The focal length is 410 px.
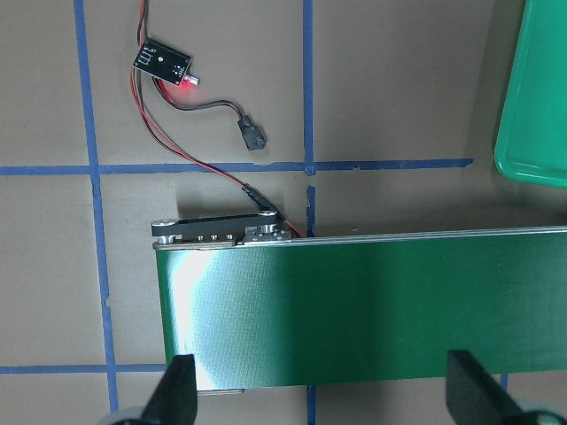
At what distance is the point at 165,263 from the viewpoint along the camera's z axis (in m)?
0.400

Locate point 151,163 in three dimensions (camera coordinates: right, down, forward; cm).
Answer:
(-14.9, -5.7, 45.6)

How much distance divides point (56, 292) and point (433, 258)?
42.2cm

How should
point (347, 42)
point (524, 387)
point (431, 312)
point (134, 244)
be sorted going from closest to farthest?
point (431, 312) < point (347, 42) < point (134, 244) < point (524, 387)

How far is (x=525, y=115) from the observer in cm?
45.8

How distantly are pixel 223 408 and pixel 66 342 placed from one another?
8.08 inches

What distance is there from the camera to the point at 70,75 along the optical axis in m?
0.440

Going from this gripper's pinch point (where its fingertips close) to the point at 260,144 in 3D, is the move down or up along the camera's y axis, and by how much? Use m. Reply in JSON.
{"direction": "up", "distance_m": 0.133}

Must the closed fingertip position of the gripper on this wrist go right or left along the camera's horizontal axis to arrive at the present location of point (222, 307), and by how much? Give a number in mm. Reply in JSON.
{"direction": "left", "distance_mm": 75}

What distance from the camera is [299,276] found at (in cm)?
40.5

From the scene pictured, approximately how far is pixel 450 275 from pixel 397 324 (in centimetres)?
7.2

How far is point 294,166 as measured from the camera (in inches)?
18.10

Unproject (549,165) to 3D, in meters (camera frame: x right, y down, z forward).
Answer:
(0.300, -0.056, 0.467)

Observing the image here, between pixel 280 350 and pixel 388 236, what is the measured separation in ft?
0.517

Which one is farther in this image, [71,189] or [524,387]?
[524,387]

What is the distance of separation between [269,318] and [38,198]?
0.292m

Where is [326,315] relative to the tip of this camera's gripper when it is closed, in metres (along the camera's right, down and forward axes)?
(0.028, 0.044, 0.251)

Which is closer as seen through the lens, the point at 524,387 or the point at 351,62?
the point at 351,62

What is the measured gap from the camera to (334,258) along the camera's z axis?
1.319ft

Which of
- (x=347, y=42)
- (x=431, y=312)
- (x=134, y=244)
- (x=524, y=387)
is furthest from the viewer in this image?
(x=524, y=387)

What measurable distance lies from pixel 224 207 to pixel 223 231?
0.054 meters

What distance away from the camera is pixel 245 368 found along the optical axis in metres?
0.417

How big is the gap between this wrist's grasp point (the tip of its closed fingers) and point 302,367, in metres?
0.277

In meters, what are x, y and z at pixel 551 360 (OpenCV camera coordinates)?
(0.276, 0.153, 0.425)

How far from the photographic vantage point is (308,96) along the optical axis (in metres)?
0.448

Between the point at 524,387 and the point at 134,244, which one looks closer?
the point at 134,244

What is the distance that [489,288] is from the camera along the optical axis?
0.411m
